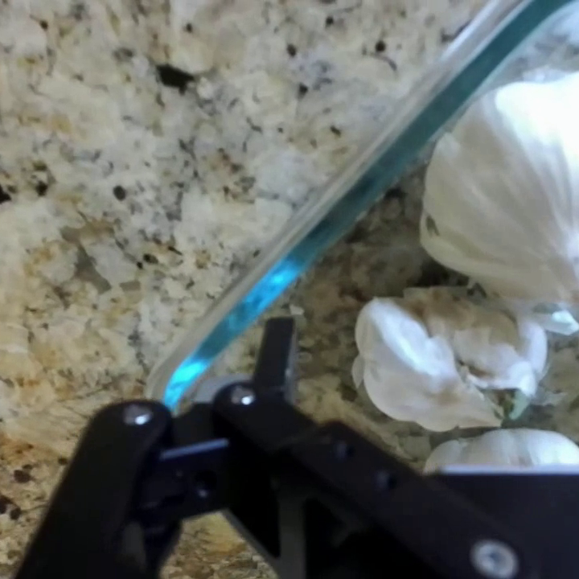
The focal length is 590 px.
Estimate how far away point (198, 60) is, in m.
0.17
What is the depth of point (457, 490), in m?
0.09
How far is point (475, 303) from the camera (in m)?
0.17
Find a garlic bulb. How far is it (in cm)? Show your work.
Location: (450, 360)
Endpoints: (355, 328), (531, 397)
Size in pixels = sqrt((531 - 355)^2 + (397 - 328)^2) = 189 px
True size: about 5.3 cm
Depth = focal length * true size / size in pixels = 590 * 5.3 / 189 = 16.5 cm
